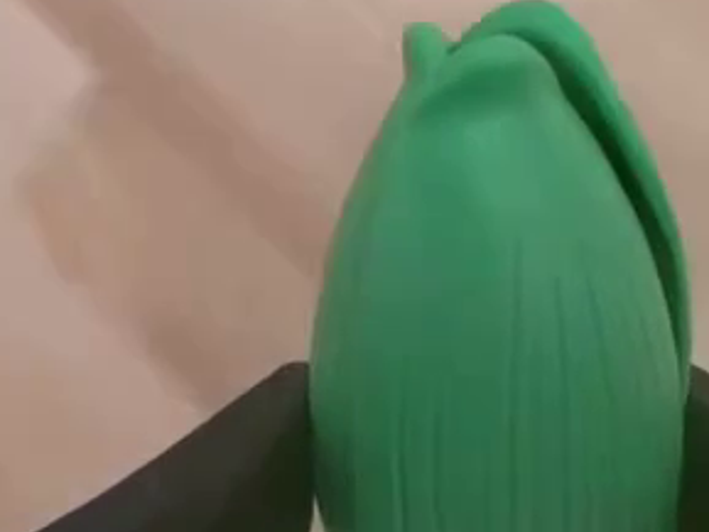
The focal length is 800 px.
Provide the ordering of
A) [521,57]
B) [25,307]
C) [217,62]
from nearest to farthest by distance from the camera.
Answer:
[521,57], [217,62], [25,307]

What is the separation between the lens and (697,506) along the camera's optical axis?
0.087 meters

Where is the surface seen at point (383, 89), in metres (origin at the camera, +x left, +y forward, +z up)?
(-0.007, 0.169, 0.038)

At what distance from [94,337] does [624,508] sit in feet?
0.501

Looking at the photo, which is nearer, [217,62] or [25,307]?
[217,62]

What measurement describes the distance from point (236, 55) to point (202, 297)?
0.188 feet

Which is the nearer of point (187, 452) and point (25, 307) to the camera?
point (187, 452)

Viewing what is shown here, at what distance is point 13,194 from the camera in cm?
20.0

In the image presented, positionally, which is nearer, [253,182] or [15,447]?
[253,182]

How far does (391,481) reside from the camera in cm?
8.3

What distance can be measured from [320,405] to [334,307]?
0.038 ft

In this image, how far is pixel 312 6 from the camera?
169 millimetres

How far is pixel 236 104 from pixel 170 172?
0.076 ft

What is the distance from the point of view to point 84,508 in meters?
0.068

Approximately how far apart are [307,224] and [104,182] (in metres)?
0.051

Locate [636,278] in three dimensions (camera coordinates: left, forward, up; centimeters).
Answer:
(-2.9, 8.1, -0.1)

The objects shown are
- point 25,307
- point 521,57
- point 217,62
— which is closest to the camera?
point 521,57

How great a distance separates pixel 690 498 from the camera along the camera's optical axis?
0.293ft

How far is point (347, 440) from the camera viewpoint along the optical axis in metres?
0.086

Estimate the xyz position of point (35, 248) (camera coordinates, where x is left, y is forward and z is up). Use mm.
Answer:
(78, 202, 4)

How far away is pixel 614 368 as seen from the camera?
80mm

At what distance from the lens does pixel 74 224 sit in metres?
0.197
